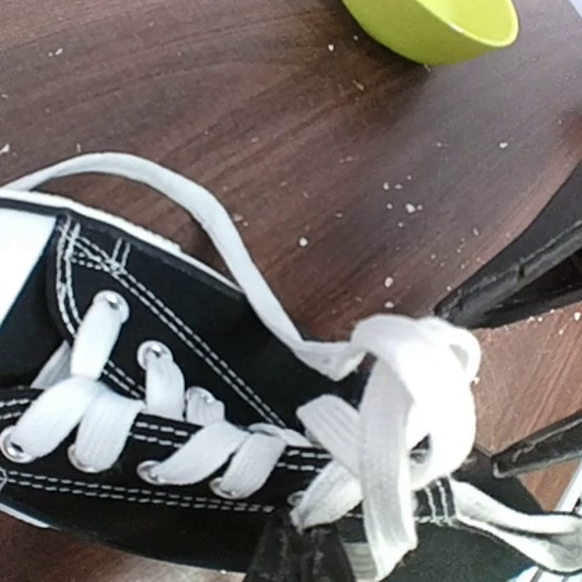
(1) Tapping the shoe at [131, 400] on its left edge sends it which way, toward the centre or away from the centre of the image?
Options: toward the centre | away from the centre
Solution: toward the centre
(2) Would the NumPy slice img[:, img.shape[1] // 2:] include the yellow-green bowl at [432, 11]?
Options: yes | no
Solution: yes
